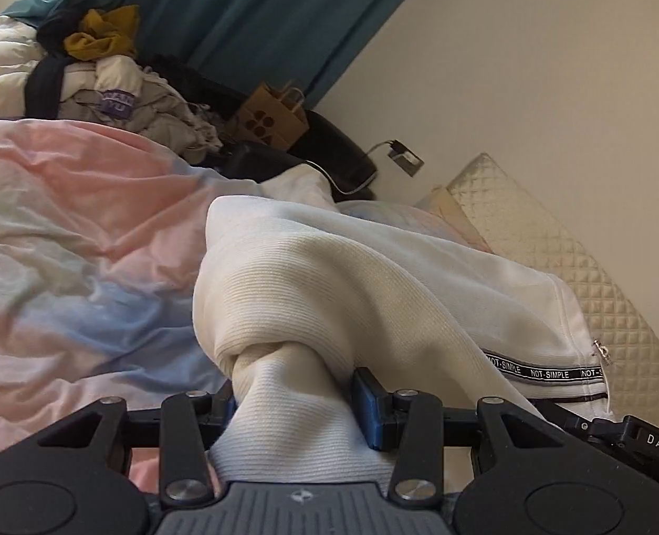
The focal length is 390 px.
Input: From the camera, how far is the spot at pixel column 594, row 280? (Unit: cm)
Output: 107 centimetres.
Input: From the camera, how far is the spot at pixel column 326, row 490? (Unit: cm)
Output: 6 centimetres.
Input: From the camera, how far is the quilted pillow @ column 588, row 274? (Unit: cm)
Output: 108 centimetres.
